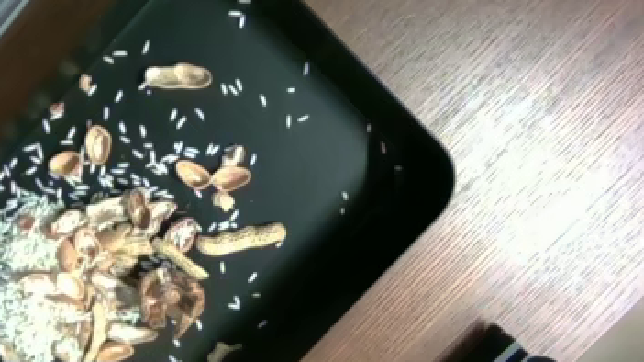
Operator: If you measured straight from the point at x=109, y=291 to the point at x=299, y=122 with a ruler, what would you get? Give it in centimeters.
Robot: Looks like 13.8 cm.
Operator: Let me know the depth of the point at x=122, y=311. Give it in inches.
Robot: Around 12.4 in.
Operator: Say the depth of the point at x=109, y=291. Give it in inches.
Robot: 12.2 in.
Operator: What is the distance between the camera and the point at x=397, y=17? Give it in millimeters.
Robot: It's roughly 331 mm from the lens.
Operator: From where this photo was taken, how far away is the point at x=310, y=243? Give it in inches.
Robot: 13.5 in or so.
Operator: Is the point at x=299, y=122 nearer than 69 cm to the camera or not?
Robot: yes
